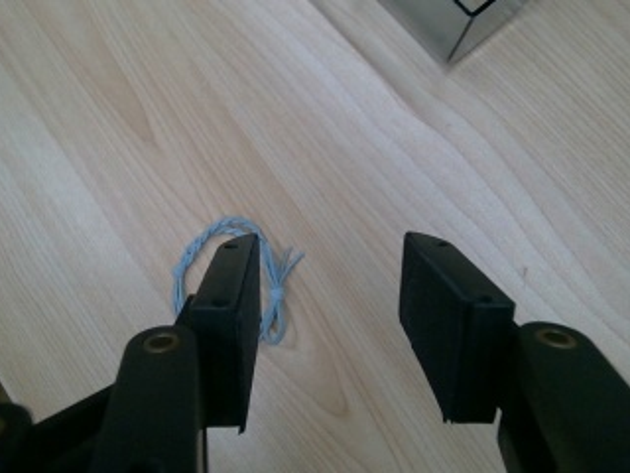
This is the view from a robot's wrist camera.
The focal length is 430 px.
How far away from the viewer does point (191, 215) sit? Tell me briefly.
It's about 20.0 cm away.

Of the two, point (170, 336) and point (422, 64), which is closest to the camera? Tell me briefly.
Point (170, 336), by the look of it.

From the camera, how far is point (0, 154)? Tell me briefly.
Its depth is about 20.3 cm.

What depth does the camera see point (489, 259) at? Tell me briefly.
It's about 19.8 cm away.

What distance is point (404, 125) from the camera at? Tell me briefly.
20.8 cm or so.

What distance separates point (203, 127) from the camera? Tell me briefly.
Depth: 20.7 cm.

